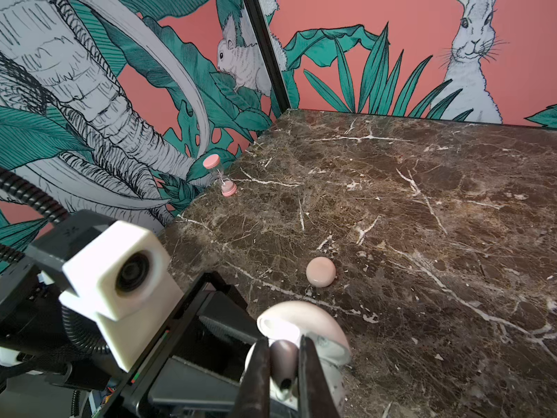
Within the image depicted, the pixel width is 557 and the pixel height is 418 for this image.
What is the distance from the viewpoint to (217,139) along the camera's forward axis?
2.433 ft

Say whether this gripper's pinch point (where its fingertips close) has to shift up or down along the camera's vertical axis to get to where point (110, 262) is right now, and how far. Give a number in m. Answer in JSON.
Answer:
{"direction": "up", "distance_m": 0.033}

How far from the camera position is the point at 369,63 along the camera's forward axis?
59.8cm

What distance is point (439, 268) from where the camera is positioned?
0.340 metres

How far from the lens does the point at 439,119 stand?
57.2 centimetres

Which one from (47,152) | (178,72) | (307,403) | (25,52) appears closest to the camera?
(307,403)

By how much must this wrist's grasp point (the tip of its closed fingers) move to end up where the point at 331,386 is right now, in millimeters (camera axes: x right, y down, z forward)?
(24, 23, 12)

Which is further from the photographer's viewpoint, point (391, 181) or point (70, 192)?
point (70, 192)

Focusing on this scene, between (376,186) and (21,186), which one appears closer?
(21,186)

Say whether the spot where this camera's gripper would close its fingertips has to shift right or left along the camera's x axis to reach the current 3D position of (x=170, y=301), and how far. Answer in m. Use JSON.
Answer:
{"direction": "left", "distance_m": 0.073}

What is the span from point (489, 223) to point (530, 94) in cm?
28.2

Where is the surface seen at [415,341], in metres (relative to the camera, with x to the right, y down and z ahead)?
(0.177, 0.161, 0.294)

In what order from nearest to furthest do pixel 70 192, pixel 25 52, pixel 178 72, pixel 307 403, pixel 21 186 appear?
1. pixel 307 403
2. pixel 21 186
3. pixel 25 52
4. pixel 70 192
5. pixel 178 72

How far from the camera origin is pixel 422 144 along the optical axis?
1.671ft

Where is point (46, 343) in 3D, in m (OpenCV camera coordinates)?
(-0.151, 0.082, 0.152)

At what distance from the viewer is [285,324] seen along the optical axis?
0.115m

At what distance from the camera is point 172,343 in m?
0.138

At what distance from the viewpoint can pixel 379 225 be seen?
42.0 centimetres

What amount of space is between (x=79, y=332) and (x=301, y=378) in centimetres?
17.2

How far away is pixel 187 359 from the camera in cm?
14.1

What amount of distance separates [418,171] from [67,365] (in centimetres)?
55.4

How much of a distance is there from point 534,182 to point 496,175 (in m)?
0.048

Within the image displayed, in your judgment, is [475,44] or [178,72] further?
[178,72]

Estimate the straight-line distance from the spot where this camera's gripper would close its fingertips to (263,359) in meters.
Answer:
0.019

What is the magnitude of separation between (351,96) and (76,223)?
724 millimetres

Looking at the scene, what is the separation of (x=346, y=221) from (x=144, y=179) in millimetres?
523

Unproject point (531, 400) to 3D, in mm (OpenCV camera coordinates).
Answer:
(259, 184, 230)
